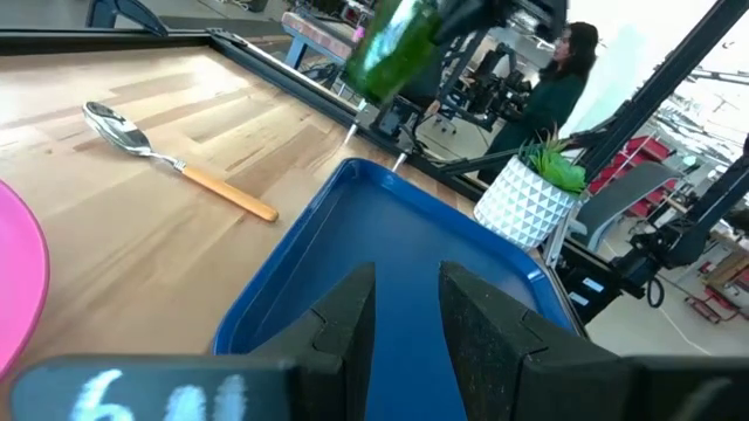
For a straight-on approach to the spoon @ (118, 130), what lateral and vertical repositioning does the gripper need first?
Left: 24.1 cm, up: 1.1 cm.
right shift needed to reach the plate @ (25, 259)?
No.
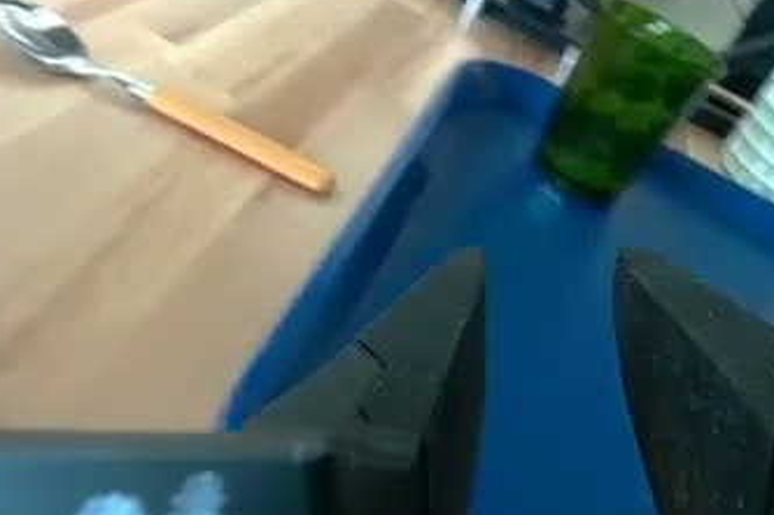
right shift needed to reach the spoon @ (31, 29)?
No.
